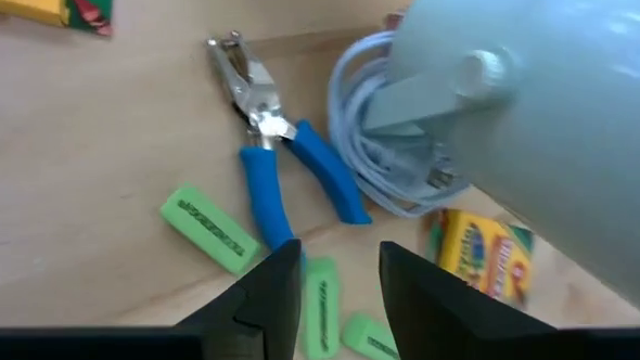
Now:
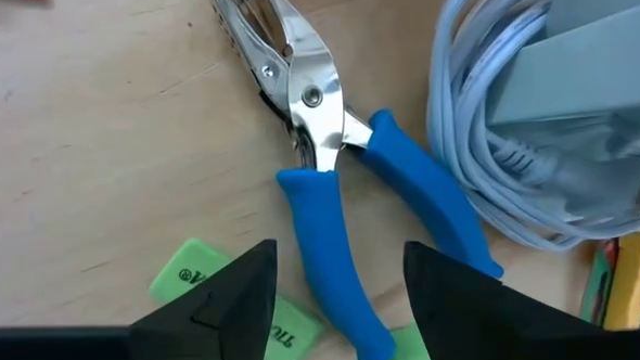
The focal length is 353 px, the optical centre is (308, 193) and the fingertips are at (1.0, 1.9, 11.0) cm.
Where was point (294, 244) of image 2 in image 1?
[247, 193]
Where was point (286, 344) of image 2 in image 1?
[239, 254]
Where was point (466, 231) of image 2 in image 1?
[352, 198]
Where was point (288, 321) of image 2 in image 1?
[241, 240]
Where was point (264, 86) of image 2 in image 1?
[235, 99]
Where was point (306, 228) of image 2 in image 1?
[255, 183]
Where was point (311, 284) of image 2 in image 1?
[256, 218]
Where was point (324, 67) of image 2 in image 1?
[271, 91]
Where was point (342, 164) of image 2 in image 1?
[278, 149]
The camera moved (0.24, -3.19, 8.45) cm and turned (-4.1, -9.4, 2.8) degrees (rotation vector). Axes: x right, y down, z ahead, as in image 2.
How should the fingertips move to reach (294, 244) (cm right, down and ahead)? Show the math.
In image 1: (247, 193)
Lens distortion: small
Corrected for the turn = (247, 193) rotated by (4.1, 9.4, -2.8) degrees = (305, 169)
Parallax in y = 169 - 244 = -75 px
Pixels from centre = 169 - 193 = -24 px
Depth = (focal length * move down - pixels from centre * move ahead) / parallax = (353 * (-3.19) - (-24) * 8.45) / (-75) = (-1126.07 - (-202.8)) / (-75) = -923.27 / (-75) = 12.3 cm
Right of the camera = (x - centre x) * depth / focal length = (294 - 308) * 12.3 / 353 = -0.5 cm
Down from the camera = (y - centre y) * depth / focal length = (244 - 193) * 12.3 / 353 = 1.8 cm
Offset = (right, down, depth) - fingertips = (-0.5, 1.8, 12.3) - (1.0, 1.9, 11.0) = (-1.5, -0.1, 1.3) cm
Between the fingers? maybe
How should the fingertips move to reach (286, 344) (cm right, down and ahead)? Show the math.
In image 1: (239, 254)
Lens distortion: small
Corrected for the turn = (239, 254) rotated by (4.1, 9.4, -2.8) degrees = (301, 229)
Parallax in y = 229 - 344 = -115 px
Pixels from centre = 229 - 193 = 36 px
Depth = (focal length * move down - pixels from centre * move ahead) / parallax = (353 * (-3.19) - 36 * 8.45) / (-115) = (-1126.07 - 304.2) / (-115) = -1430.27 / (-115) = 12.4 cm
Right of the camera = (x - centre x) * depth / focal length = (286 - 308) * 12.4 / 353 = -0.8 cm
Down from the camera = (y - centre y) * depth / focal length = (344 - 193) * 12.4 / 353 = 5.3 cm
Offset = (right, down, depth) - fingertips = (-0.8, 5.3, 12.4) - (1.0, 1.9, 11.0) = (-1.8, 3.4, 1.4) cm
Between the fingers? no
